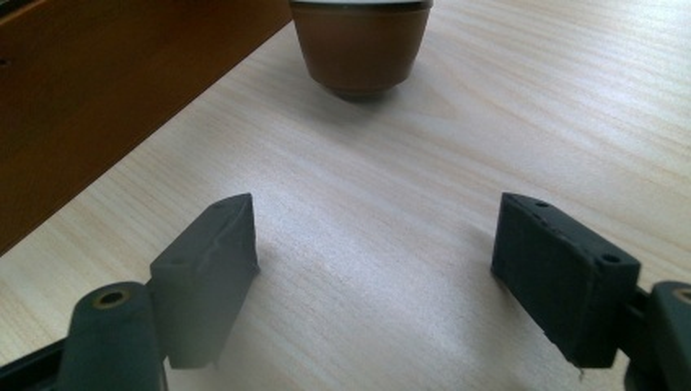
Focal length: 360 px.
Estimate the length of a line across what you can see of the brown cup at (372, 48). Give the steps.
Actual size ~ 3.8 cm
Endpoints: (302, 48), (418, 48)
Size in pixels = 418 - 302 = 116 px
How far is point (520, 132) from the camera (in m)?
0.130
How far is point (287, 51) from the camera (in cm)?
15.2
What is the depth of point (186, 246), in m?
0.065
